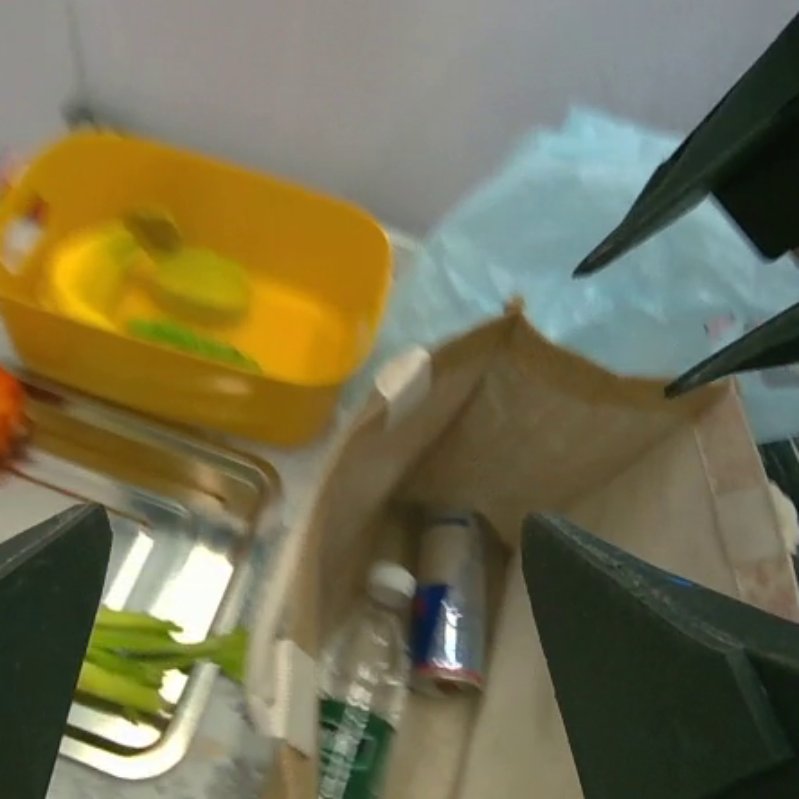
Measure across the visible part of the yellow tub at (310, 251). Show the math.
Actual span ≈ 23.1 cm
Edge pixels: (137, 409), (214, 160)
Span in pixels = √((214 - 137)² + (409 - 160)²) = 261 px
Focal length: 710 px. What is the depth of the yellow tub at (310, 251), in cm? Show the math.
Depth = focal length · actual span / span in pixels = 710 · 23.1 / 261 = 62.8 cm
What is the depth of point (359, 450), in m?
0.356
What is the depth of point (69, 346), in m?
0.538
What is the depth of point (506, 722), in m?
0.517
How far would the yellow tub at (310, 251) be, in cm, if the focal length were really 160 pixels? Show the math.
Depth = focal length · actual span / span in pixels = 160 · 23.1 / 261 = 14.2 cm
